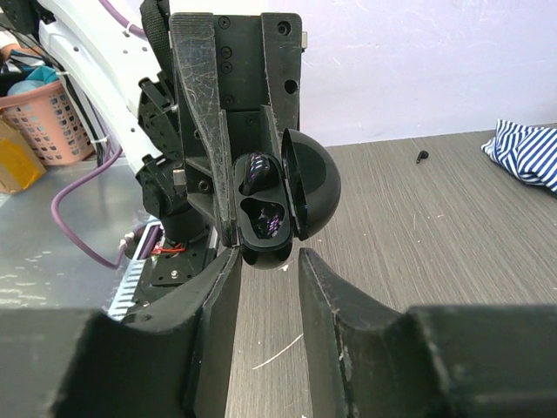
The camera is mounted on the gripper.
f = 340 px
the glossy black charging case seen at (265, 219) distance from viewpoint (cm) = 13
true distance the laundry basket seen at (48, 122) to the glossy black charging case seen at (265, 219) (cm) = 75
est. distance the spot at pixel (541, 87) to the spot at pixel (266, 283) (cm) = 69
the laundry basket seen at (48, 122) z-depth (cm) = 69
